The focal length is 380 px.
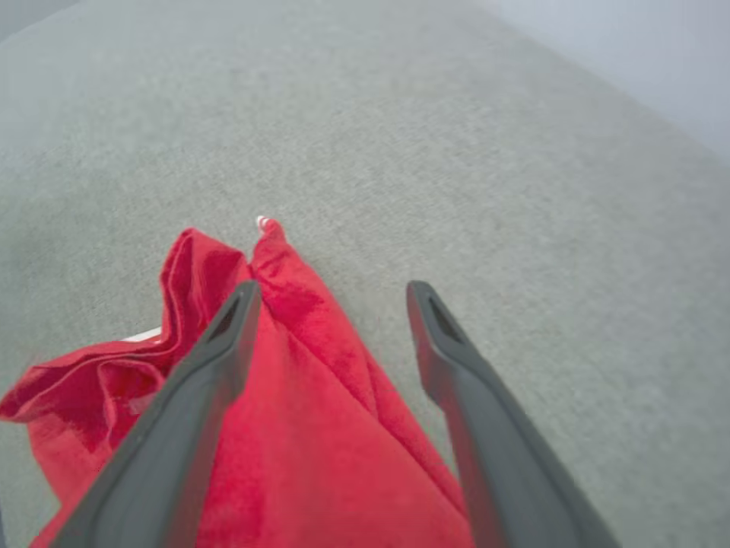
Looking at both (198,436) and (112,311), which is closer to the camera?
(198,436)

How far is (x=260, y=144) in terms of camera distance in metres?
0.251

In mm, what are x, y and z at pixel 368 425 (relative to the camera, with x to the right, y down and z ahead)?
(1, 57, 142)

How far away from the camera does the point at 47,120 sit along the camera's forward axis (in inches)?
10.87

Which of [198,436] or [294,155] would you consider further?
[294,155]

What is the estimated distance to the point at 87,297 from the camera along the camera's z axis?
205mm

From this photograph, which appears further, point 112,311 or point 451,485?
point 112,311

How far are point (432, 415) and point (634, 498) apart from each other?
0.279ft

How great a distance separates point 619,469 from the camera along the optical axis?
160 millimetres

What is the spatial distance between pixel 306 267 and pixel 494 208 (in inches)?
4.87

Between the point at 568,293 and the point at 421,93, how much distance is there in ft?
0.587

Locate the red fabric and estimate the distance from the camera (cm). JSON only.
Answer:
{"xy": [103, 396], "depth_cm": 14.1}

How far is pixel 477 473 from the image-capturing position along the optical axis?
65 millimetres

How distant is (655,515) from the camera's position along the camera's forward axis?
153 millimetres

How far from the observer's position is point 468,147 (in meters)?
0.253

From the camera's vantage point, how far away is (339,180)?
9.25 inches

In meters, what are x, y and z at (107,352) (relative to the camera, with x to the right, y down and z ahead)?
(-0.103, 0.031, 0.138)

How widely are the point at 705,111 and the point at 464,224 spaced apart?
262mm
